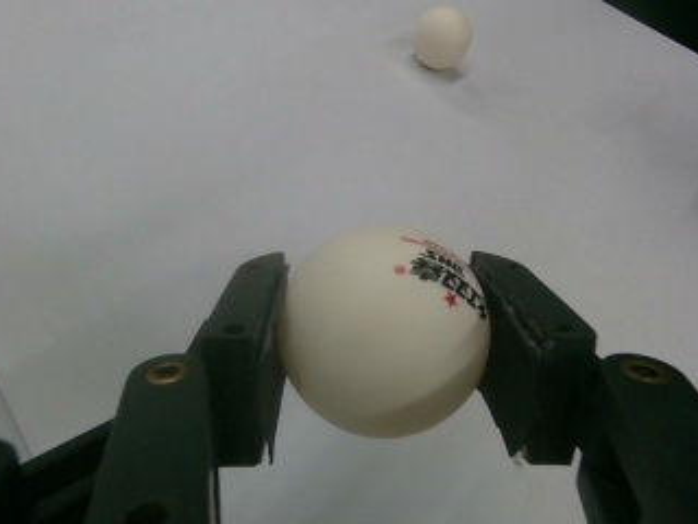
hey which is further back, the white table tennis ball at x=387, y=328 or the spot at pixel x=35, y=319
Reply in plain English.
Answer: The spot at pixel x=35, y=319 is further away.
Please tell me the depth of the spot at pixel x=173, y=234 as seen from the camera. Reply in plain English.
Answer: Close to 21 centimetres.
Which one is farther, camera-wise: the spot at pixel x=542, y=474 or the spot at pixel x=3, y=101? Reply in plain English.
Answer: The more distant is the spot at pixel x=3, y=101.
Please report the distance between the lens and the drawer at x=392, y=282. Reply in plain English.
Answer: I don't see any drawer in this image.
